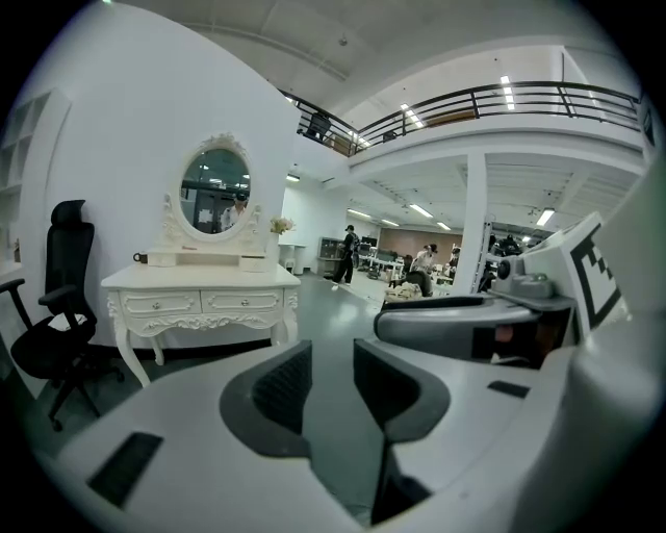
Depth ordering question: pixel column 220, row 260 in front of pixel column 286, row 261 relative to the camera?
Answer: yep
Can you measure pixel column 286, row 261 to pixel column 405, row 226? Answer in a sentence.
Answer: I'd say 4.36 m.
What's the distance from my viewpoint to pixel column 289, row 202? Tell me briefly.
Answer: 3.60 m.
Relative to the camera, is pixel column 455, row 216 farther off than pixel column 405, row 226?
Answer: nope
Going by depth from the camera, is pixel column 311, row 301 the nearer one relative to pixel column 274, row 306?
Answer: nope
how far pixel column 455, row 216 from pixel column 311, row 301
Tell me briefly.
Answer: About 4.99 m apart.
